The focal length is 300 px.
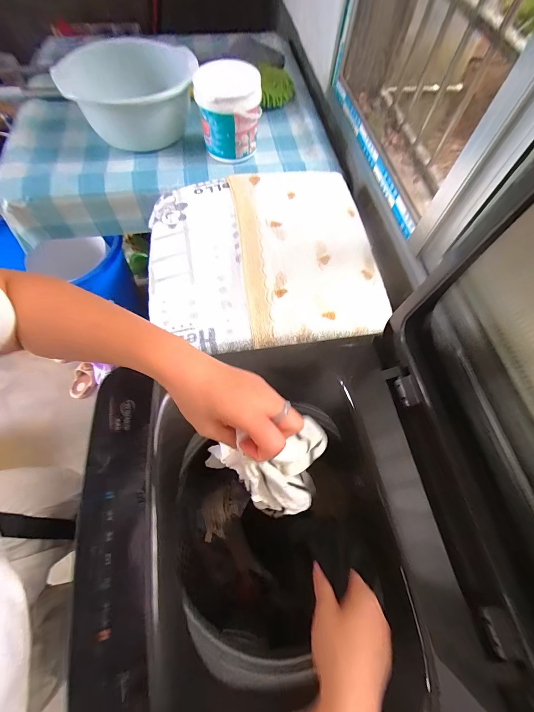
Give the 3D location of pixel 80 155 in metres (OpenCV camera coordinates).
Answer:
(-0.535, -0.577, 0.873)

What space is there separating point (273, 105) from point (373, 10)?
338mm

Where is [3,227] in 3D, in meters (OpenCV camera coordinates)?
(-1.350, -0.657, 1.557)

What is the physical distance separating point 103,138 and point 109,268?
1.406ft

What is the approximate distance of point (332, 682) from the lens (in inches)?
9.81

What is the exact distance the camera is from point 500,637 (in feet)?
1.18

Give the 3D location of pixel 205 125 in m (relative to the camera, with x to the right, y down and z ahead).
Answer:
(-0.172, -0.640, 0.843)

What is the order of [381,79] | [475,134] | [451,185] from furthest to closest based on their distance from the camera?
[381,79] > [451,185] > [475,134]

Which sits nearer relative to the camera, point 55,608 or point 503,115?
point 503,115

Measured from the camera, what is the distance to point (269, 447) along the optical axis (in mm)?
258

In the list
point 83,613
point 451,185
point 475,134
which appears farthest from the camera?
point 451,185

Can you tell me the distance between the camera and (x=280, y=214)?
70.6 cm

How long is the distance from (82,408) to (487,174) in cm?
165.3

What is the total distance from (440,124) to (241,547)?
1.22 meters

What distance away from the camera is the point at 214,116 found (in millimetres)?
785

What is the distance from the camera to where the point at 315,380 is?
51.7 centimetres

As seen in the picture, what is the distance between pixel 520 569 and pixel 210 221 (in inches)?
36.61

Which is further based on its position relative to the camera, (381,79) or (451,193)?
(381,79)

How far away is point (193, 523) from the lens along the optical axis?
0.86 m

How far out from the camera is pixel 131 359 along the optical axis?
307 mm

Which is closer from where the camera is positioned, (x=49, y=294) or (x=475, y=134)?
(x=49, y=294)

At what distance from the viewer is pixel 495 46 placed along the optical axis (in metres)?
0.67

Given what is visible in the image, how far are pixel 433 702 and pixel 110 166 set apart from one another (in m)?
1.21
